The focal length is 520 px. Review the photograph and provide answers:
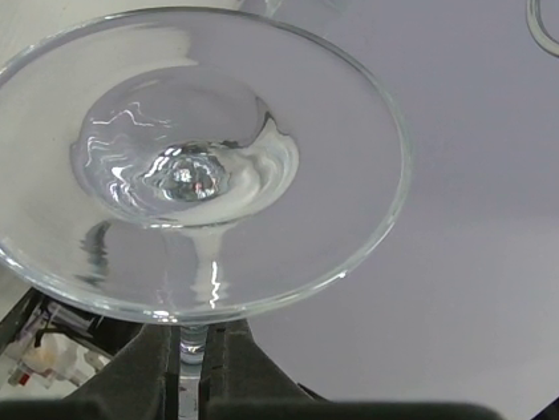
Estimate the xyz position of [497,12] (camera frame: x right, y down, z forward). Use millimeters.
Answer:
(315, -286, 802)

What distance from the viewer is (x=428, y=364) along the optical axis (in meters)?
1.049

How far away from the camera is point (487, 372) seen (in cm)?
104.8

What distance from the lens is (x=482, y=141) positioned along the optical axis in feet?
2.882

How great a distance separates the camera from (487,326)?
1.006m

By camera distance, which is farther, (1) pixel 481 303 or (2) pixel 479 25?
(1) pixel 481 303

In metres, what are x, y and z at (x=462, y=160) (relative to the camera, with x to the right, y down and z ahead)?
(0.300, -0.081, 0.892)

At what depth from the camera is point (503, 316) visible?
0.997 meters

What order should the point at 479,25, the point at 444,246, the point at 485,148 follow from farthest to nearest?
the point at 444,246, the point at 485,148, the point at 479,25

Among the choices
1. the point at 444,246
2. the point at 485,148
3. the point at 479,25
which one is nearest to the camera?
the point at 479,25

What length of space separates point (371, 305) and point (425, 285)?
0.350 feet

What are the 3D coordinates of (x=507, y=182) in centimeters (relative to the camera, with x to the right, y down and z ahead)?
(37.7, -4.4, 90.0)

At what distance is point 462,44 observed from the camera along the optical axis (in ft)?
2.693

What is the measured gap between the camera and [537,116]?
0.857 meters

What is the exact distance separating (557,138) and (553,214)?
0.132 meters

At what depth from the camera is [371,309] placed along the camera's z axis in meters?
1.008

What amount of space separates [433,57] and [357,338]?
1.748 feet

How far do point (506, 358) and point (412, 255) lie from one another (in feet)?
0.978

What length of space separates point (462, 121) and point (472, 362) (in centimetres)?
48.2

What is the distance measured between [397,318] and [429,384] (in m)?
0.177

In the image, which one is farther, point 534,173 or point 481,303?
point 481,303

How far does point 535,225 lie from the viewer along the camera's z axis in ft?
3.042
